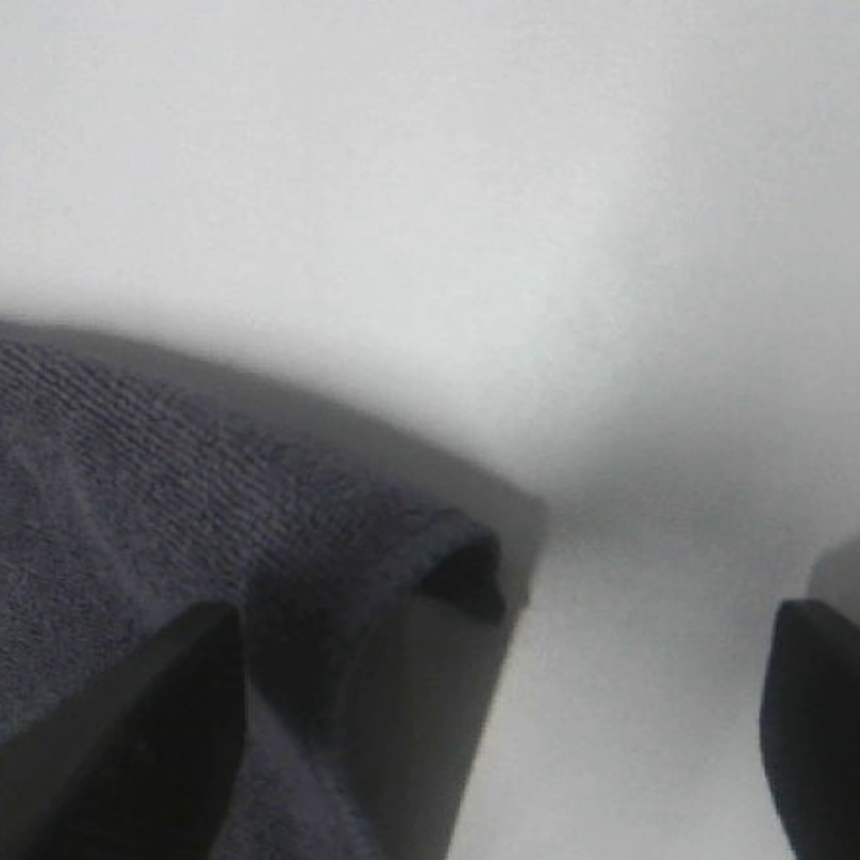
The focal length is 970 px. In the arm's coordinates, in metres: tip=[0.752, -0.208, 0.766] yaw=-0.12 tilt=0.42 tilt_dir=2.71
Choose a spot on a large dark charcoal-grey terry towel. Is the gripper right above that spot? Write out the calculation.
Large dark charcoal-grey terry towel: pixel (68, 501)
Spot straight below the gripper: (546, 622)
Gap right in the image ≈ -0.072 m
Gap up in the image ≈ 0.011 m
Image right, in the arm's axes = (cos(yaw), sin(yaw)) = (cos(-0.12), sin(-0.12)) = (0.993, -0.120)
Image up, in the arm's axes = (-sin(yaw), cos(yaw)) = (0.120, 0.993)
Move = gap right * image right + gap up * image up = -0.072 * (0.993, -0.120) + 0.011 * (0.120, 0.993) = (-0.070, 0.020) m
Goal = tip + move = (0.752, -0.208) + (-0.070, 0.020) = (0.682, -0.188) m
Length of the move = sqrt((-0.070)^2 + 0.020^2) = 0.073 m
Lined up (within 0.02 m)? 0.073 >= 0.02, so no
